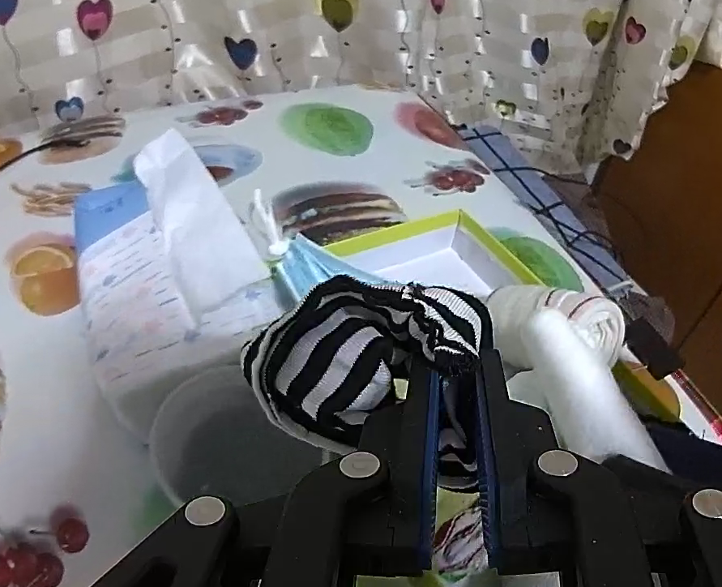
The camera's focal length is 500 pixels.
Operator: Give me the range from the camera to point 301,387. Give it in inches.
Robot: Depth: 4.7 in.
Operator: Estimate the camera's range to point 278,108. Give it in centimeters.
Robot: I'd say 47.3 cm.
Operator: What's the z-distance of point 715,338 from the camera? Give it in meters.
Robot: It's roughly 0.843 m from the lens.
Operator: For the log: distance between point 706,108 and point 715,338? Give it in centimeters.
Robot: My estimate is 47.7 cm.
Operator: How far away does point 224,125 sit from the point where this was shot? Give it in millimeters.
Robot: About 444 mm.
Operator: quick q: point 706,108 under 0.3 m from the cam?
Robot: no
